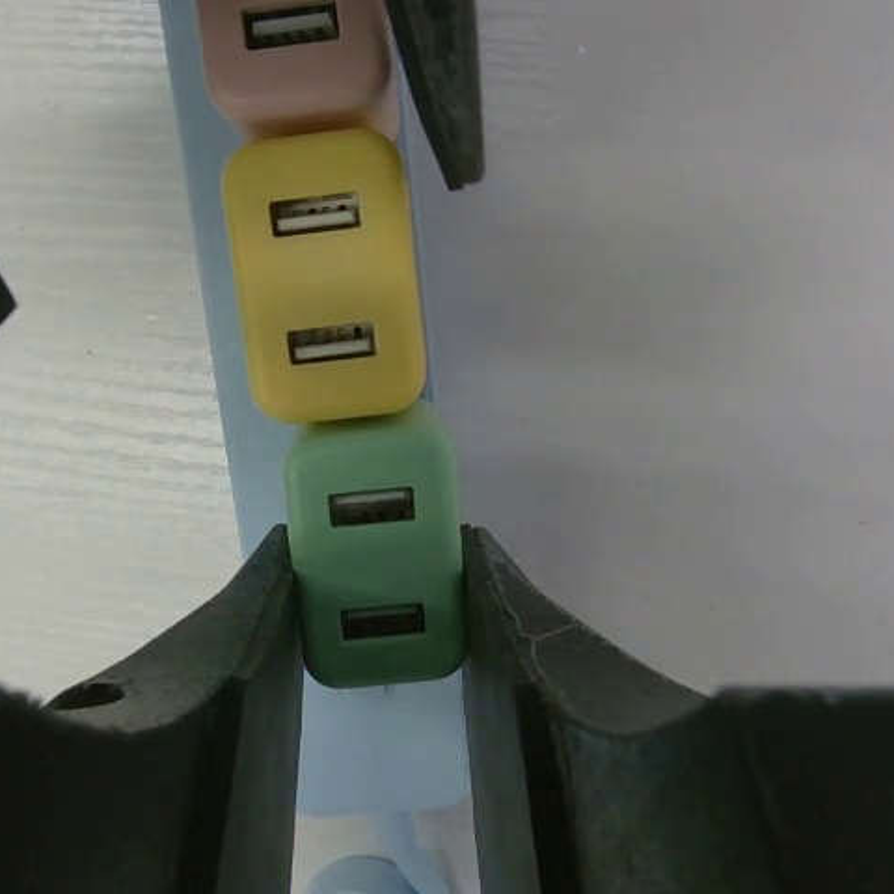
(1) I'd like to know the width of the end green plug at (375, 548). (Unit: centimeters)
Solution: 2.5 centimeters wide.
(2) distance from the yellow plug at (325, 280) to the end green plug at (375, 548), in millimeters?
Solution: They're about 40 millimeters apart.
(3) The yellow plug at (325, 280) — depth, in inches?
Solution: It's 4.4 inches away.
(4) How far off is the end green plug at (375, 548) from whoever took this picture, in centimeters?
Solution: Somewhere near 12.0 centimeters.
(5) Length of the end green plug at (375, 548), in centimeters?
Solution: That's around 4.1 centimeters.
